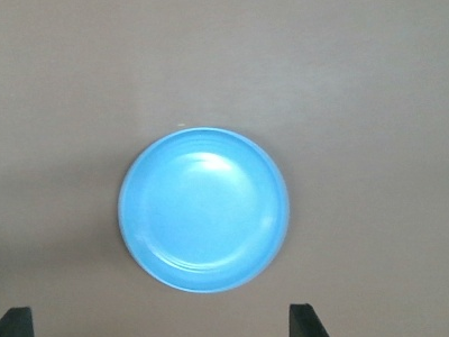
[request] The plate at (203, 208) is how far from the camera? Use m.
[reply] 0.53 metres, roughly.
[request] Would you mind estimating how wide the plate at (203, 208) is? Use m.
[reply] Approximately 0.20 metres.
